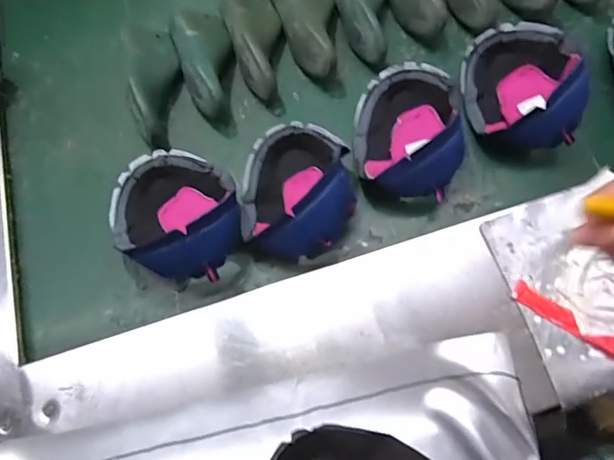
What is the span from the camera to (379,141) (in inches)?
28.72

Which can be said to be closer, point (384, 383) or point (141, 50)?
point (384, 383)

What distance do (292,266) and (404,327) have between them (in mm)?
169

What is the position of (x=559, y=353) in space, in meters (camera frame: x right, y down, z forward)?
(0.301, 0.147, 0.575)

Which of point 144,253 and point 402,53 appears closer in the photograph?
point 144,253

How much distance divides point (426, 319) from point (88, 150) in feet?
1.808

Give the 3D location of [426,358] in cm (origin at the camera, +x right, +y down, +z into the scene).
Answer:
(14.3, 15.3, 57.5)

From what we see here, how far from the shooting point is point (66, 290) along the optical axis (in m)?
0.683

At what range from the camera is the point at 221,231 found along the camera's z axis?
0.611 metres

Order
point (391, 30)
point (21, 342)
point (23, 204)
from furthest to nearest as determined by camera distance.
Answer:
point (391, 30) > point (23, 204) > point (21, 342)

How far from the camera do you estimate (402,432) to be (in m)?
0.557

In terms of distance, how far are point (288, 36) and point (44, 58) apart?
408mm

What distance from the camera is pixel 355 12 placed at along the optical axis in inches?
28.44

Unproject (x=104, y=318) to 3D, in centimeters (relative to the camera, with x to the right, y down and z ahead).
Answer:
(-26.8, 11.6, 64.4)

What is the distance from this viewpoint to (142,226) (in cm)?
67.7

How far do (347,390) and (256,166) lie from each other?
33.2cm

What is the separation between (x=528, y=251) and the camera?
0.622m

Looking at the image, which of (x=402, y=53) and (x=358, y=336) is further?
(x=402, y=53)

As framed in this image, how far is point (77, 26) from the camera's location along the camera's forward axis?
2.643ft

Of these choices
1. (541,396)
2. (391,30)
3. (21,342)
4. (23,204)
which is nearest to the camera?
(541,396)

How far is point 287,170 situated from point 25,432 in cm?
46.6

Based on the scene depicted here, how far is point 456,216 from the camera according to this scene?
67.4 centimetres

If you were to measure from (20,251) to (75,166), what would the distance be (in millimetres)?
141
